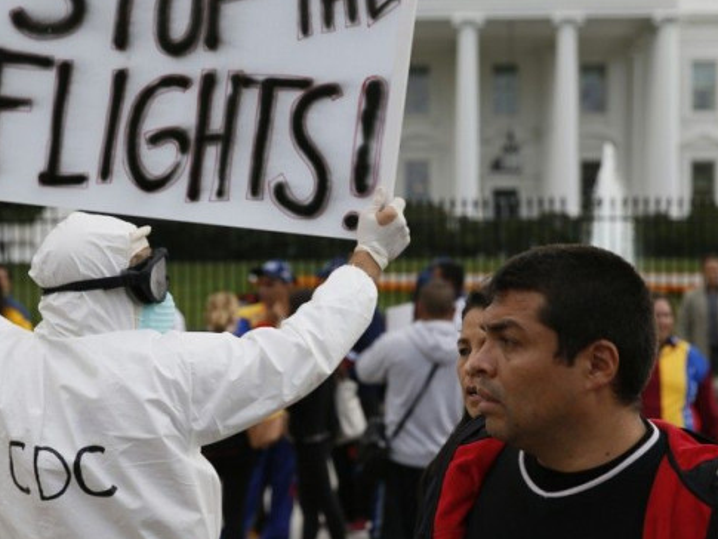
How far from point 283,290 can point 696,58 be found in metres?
55.9

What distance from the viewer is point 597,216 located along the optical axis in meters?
15.3

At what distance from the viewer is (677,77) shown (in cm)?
5921

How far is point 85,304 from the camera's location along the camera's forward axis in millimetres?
3048

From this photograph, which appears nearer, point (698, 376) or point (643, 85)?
point (698, 376)

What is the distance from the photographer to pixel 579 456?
219 centimetres

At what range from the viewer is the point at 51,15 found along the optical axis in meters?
3.54

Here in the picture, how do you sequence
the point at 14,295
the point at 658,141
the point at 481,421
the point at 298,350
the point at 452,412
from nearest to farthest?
the point at 481,421 → the point at 298,350 → the point at 452,412 → the point at 14,295 → the point at 658,141

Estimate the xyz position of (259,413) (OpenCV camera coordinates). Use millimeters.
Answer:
(-218, 317, 3040)

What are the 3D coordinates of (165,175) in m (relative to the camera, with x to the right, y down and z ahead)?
(-0.49, -0.24, 3.48)

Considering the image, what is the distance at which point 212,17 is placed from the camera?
3539 millimetres

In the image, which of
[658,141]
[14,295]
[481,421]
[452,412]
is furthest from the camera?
[658,141]

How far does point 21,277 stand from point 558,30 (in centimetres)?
3951

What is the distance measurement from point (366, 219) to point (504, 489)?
3.80ft

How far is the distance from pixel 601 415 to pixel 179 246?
46.7 ft

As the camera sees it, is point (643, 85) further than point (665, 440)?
Yes

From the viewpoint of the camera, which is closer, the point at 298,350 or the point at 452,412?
the point at 298,350

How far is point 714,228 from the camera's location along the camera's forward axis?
1741 centimetres

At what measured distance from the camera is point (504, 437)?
7.25 ft

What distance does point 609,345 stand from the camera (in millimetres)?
2208

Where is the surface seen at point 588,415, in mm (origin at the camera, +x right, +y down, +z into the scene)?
(365, 232, 2194)

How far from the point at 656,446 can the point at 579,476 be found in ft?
0.42

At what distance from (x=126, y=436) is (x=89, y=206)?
75cm
